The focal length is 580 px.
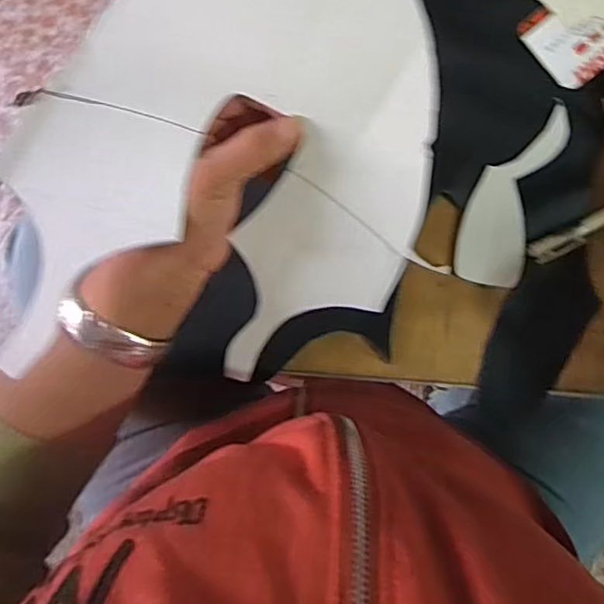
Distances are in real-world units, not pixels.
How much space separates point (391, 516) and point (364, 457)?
0.03 meters

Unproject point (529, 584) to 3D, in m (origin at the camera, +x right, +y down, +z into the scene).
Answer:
(0.097, 0.115, 0.260)

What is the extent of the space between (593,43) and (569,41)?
0.02m

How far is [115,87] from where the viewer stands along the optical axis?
27.3 cm

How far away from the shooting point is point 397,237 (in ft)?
1.04

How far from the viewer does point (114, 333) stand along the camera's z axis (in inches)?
12.61

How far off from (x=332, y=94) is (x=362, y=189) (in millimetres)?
54

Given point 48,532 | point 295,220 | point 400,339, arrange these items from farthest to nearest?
1. point 400,339
2. point 48,532
3. point 295,220

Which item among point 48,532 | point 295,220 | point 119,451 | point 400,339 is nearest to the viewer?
point 295,220

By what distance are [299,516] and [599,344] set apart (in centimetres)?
26.0

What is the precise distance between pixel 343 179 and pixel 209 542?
17.6 cm

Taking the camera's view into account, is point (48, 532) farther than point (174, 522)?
Yes

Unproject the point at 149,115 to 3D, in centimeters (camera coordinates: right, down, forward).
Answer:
(-7.3, -9.1, 27.8)

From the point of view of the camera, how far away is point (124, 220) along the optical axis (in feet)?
0.94

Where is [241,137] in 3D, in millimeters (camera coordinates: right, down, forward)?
(-29, -82, 281)

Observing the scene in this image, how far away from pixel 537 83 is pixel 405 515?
30.6cm

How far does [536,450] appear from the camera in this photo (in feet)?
1.54

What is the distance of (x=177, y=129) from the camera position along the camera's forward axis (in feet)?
0.92

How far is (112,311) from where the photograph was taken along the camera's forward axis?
313 mm

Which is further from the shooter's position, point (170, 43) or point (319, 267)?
point (319, 267)

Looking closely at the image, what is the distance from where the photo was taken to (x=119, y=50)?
0.871 ft

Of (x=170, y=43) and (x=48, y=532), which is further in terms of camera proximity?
(x=48, y=532)

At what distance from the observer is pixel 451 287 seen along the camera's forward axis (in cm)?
41.2
